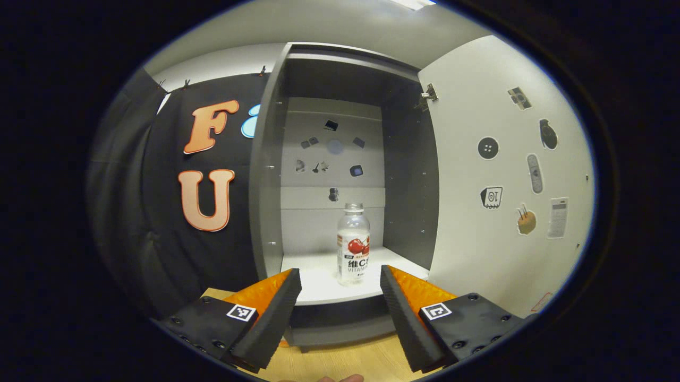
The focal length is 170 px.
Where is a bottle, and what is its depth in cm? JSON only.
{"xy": [353, 224], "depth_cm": 32.0}
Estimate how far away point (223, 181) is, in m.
0.604
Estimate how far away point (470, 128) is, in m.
0.240
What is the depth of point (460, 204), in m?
0.286
